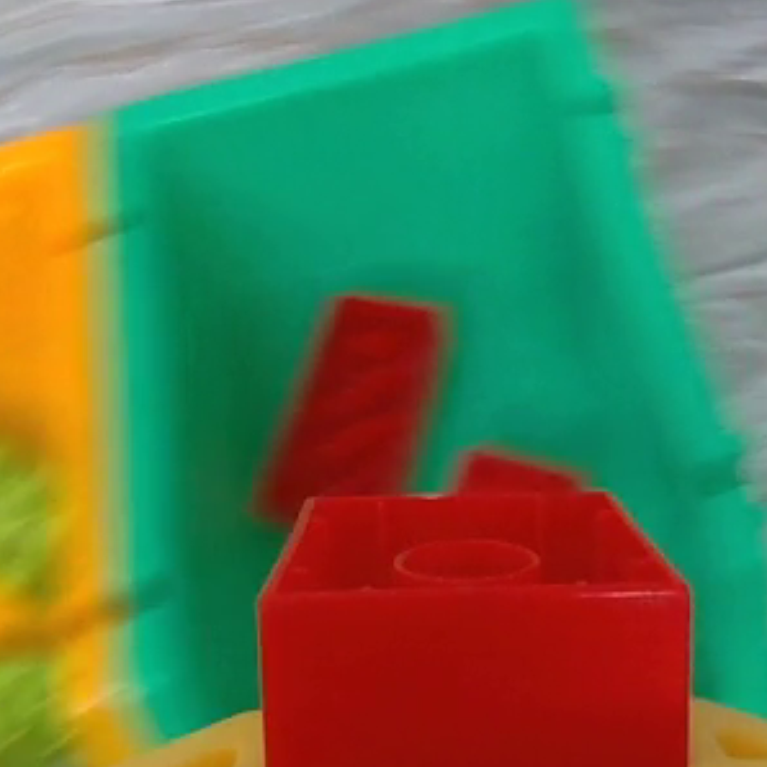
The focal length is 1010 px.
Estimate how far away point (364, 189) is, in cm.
26.9
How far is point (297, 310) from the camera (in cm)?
29.8
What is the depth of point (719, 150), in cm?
30.5
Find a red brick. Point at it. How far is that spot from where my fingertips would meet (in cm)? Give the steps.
Where the fingertips would meet: at (473, 760), depth ≈ 9.3 cm
Red brick: at (472, 752), depth ≈ 6.0 cm
Forward = object depth − fingertip depth = 6.0 − 9.3 = -3.3 cm
Right of the fingertips ≈ 0.0 cm
Down from the fingertips ≈ -1.3 cm
Distance = √(forward² + right² + down²) = √((-3.3)² + 0.0² + (-1.3)²) = 3.5 cm
